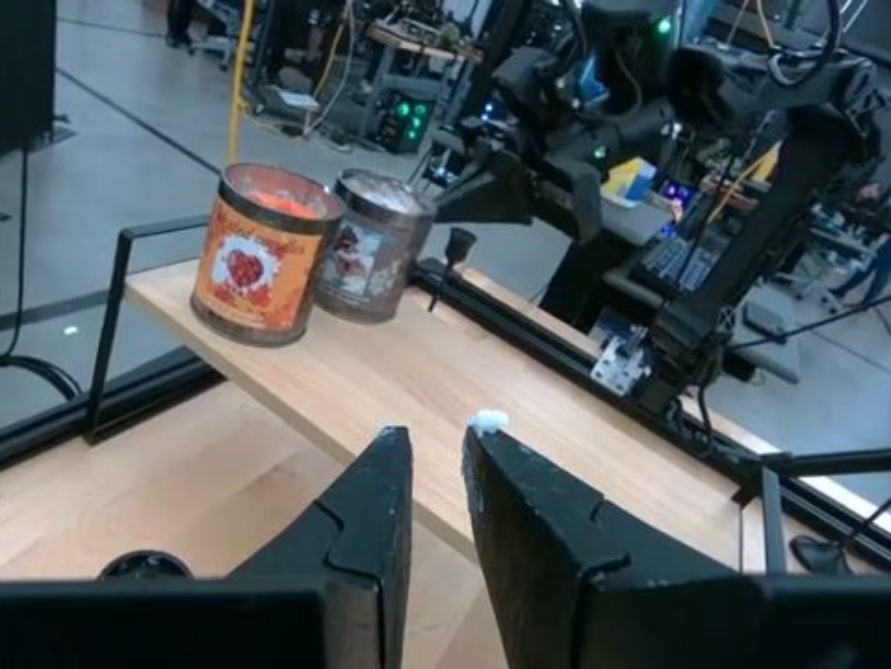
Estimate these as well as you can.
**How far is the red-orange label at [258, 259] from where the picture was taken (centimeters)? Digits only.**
34.1

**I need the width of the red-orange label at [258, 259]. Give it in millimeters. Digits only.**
63

